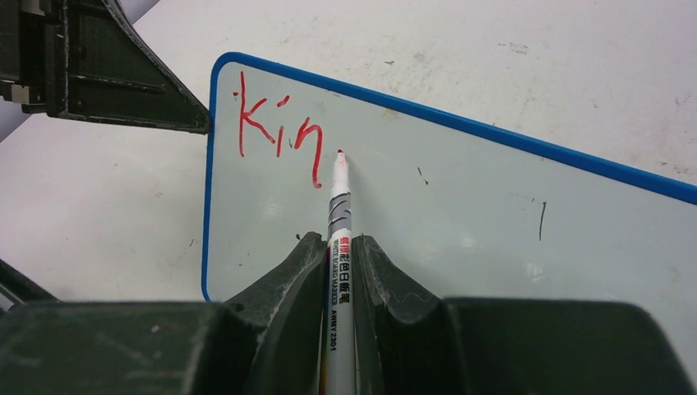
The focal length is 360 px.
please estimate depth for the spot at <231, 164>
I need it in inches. 9.9 inches
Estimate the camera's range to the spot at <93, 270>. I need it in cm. 36.6 centimeters
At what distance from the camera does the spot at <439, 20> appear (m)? 0.487 meters
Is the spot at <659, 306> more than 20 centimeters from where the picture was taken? no
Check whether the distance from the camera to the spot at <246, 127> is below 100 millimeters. no
